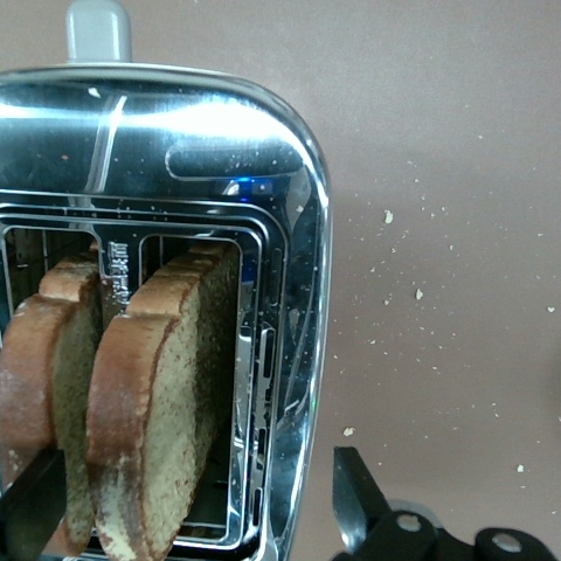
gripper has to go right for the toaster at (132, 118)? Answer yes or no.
no
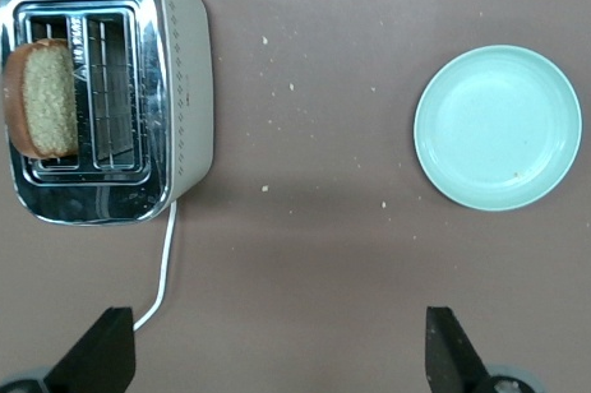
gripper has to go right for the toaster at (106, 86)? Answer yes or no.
no
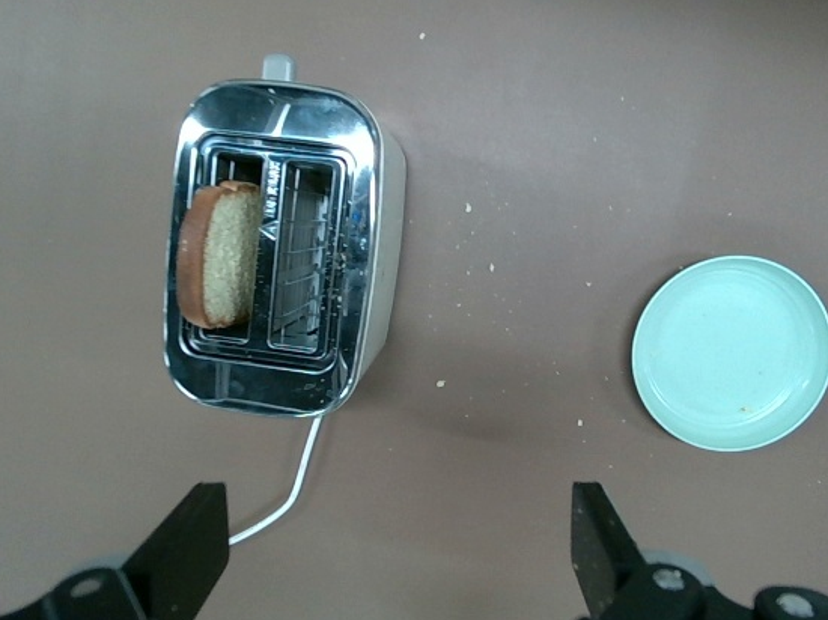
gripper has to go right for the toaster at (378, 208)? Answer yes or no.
no
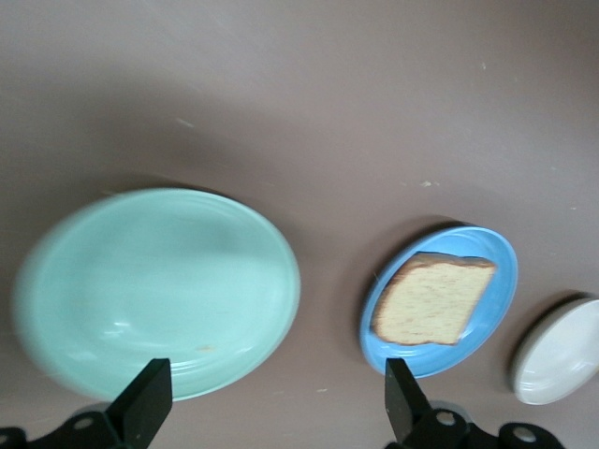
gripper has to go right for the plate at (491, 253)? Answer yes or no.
yes
